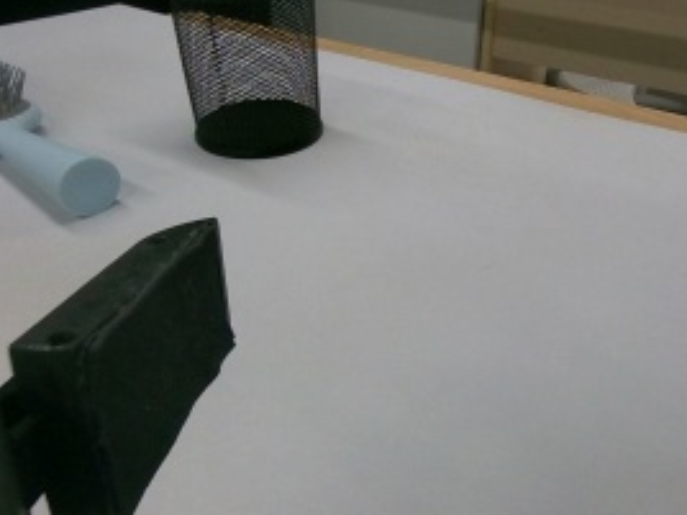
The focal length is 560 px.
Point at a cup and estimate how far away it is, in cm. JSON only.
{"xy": [242, 3], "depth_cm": 29.5}
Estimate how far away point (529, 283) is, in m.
0.252
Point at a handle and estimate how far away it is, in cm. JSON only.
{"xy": [78, 178], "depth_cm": 27.3}
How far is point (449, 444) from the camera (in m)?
0.179
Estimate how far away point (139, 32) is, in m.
0.577
